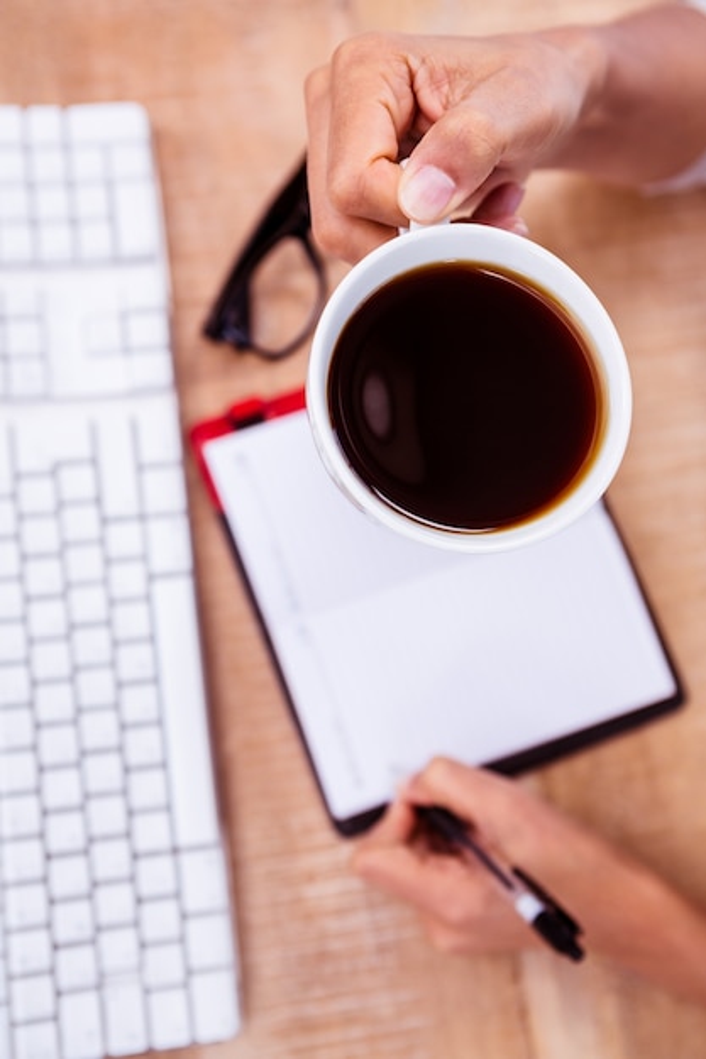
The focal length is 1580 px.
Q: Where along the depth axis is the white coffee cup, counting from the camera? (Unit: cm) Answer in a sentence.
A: Its depth is about 49.2 centimetres.
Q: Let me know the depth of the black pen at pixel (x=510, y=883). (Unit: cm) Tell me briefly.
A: About 60.6 centimetres from the camera.
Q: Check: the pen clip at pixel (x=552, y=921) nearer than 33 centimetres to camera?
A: No
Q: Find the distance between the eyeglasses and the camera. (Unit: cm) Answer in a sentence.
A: The eyeglasses sit about 63.5 centimetres away.
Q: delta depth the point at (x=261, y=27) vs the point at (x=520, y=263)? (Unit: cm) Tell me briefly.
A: 14.8 centimetres.
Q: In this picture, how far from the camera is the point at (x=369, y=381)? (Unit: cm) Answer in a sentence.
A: Its depth is about 51.0 centimetres.
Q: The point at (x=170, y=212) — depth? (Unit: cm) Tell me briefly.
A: Close to 62.9 centimetres.
